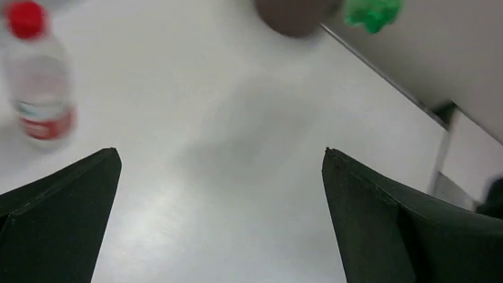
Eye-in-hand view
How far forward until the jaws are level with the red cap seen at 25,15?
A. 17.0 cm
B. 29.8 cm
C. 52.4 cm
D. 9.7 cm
A
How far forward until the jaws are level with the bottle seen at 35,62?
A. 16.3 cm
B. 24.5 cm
A
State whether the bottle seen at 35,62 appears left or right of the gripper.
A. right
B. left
B
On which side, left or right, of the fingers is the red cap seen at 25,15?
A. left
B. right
A
